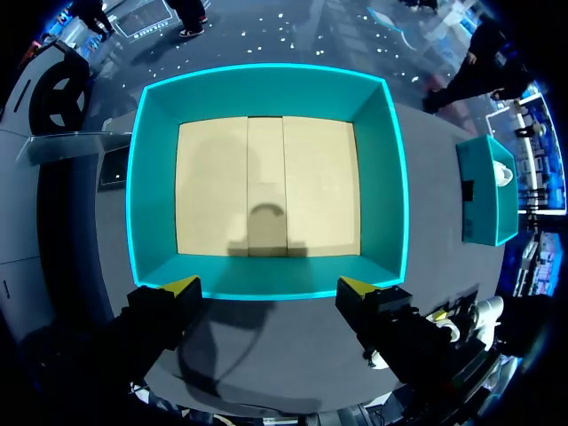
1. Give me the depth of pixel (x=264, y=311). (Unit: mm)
338 mm
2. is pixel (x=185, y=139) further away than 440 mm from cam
no
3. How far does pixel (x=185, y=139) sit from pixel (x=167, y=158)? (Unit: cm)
5.9 cm
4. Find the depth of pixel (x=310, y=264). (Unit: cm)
29.3 cm
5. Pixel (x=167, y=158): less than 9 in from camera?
no
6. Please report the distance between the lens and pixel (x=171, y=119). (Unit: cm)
28.2 cm
